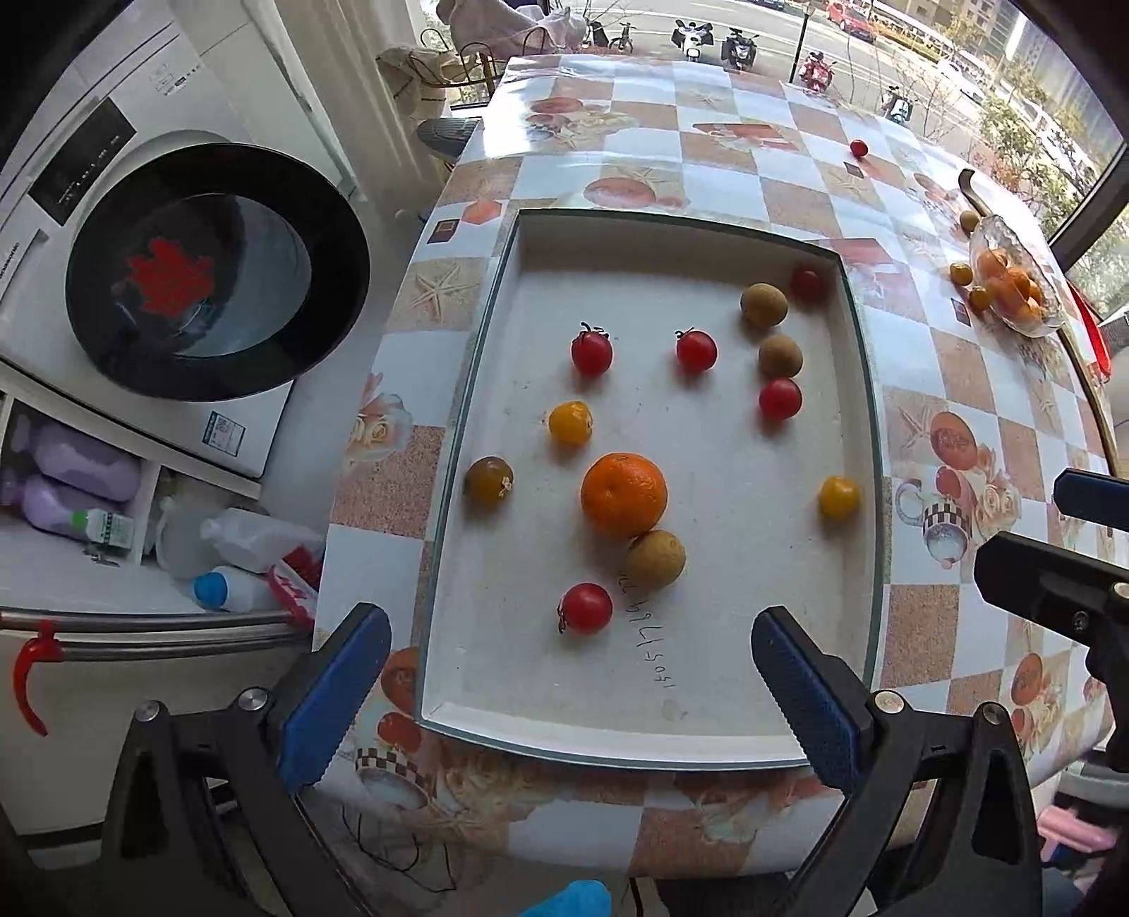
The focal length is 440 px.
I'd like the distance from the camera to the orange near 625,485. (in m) 0.185 m
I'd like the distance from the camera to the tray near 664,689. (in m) 0.191 m
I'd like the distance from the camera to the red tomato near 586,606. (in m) 0.186 m
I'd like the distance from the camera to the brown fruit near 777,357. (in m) 0.210 m
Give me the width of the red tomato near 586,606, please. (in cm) 2.4 cm
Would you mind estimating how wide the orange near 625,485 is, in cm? 3.8 cm
